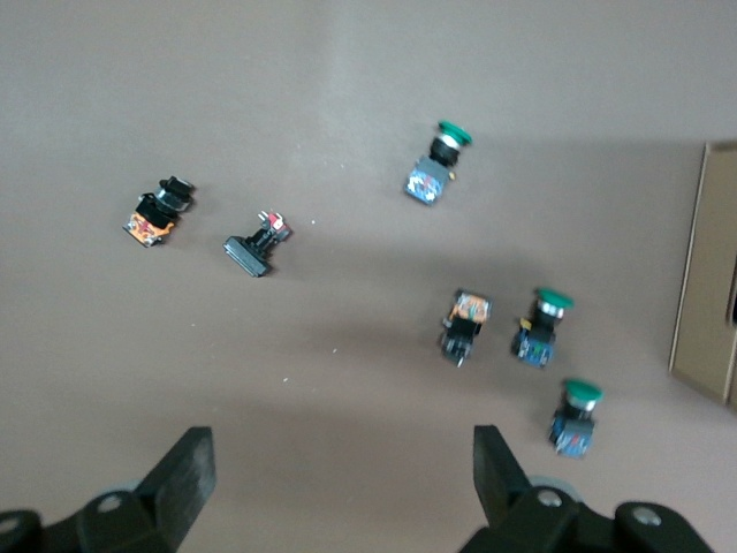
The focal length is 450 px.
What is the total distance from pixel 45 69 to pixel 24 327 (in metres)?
0.29

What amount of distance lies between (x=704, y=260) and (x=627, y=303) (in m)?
0.08

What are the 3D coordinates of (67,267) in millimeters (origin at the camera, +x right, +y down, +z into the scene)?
(-346, -12, 502)

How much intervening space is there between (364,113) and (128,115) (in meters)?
0.25

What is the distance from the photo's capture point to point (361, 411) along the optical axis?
1.698ft

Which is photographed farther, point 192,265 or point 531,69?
point 192,265

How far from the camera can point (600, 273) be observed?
1.566 ft

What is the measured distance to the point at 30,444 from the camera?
1.788ft

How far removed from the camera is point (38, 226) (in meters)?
0.49

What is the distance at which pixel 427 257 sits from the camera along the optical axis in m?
0.48

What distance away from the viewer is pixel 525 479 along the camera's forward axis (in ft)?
0.38

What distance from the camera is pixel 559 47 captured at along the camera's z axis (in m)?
0.44

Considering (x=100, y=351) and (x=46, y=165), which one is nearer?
(x=46, y=165)

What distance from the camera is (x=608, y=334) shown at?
1.604 ft

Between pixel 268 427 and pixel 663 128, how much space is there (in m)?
0.54

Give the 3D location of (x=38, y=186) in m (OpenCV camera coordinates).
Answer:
(-0.367, -0.102, 0.486)

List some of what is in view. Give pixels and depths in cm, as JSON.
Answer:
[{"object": "green push buttons", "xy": [540, 327], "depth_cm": 47.2}]

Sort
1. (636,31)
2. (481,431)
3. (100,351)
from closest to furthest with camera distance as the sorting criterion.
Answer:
1. (481,431)
2. (636,31)
3. (100,351)
